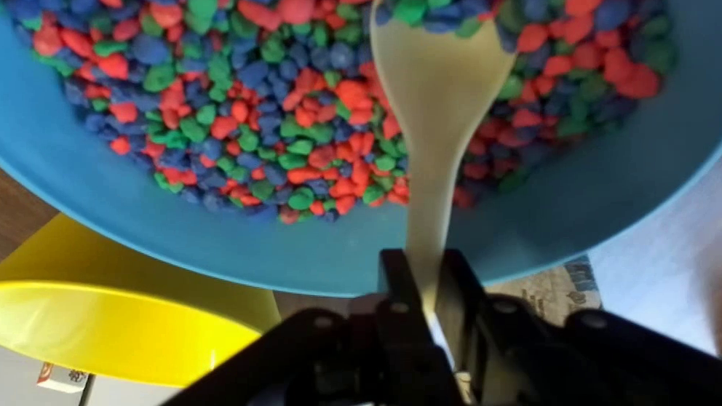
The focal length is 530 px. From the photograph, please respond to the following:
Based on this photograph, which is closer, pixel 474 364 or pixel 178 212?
pixel 474 364

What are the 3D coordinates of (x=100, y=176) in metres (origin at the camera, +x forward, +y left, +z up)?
(0.165, 0.083, 0.009)

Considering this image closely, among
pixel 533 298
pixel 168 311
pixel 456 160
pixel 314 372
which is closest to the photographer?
pixel 314 372

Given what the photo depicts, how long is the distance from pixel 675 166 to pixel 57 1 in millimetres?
147

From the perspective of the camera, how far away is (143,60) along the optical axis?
13.3cm

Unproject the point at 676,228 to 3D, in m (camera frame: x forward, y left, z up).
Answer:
(0.273, -0.154, -0.013)

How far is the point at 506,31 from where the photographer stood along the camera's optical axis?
13.7 cm

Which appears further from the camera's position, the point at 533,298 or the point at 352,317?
the point at 533,298

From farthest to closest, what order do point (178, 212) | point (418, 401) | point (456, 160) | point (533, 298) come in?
1. point (533, 298)
2. point (178, 212)
3. point (456, 160)
4. point (418, 401)

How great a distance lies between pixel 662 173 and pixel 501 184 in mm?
50

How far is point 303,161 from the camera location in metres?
0.18

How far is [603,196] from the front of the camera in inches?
6.06

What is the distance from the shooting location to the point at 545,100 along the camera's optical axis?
0.496 ft

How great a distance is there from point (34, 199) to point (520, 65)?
266mm

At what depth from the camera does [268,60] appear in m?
0.15

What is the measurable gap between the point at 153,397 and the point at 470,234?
65.67 inches

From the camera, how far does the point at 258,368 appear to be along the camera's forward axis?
3.97 inches

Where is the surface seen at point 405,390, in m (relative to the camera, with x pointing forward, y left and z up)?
(0.090, -0.008, -0.032)

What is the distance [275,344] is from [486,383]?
5.2 centimetres

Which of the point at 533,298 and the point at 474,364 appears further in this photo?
the point at 533,298

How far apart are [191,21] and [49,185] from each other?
0.221 feet

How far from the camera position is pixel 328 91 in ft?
0.52

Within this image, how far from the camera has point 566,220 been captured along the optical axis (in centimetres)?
16.5
